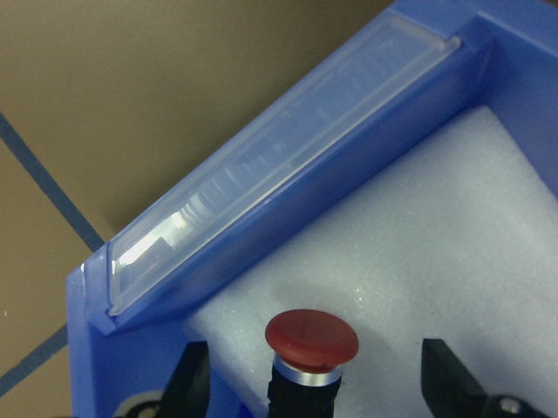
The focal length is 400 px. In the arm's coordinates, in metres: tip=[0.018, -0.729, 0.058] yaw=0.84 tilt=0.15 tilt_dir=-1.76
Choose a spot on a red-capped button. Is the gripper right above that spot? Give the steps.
Red-capped button: at (310, 340)
Going straight down, the gripper lands at: (312, 354)
Error right in the picture ≈ -0.001 m
Error up in the picture ≈ 0.004 m
Picture right, in the arm's axes = (cos(yaw), sin(yaw)) = (cos(0.84), sin(0.84)) = (0.667, 0.745)
Picture up, in the arm's axes = (-sin(yaw), cos(yaw)) = (-0.745, 0.667)
Move = error right × picture right + error up × picture up = -0.001 × (0.667, 0.745) + 0.004 × (-0.745, 0.667) = (-0.004, 0.002) m
Goal = tip + move = (0.018, -0.729) + (-0.004, 0.002) = (0.014, -0.727) m
Length of the move = √((-0.004)² + 0.002²) = 0.004 m
Lined up (within 0.02 m)? 0.004 < 0.02, so yes
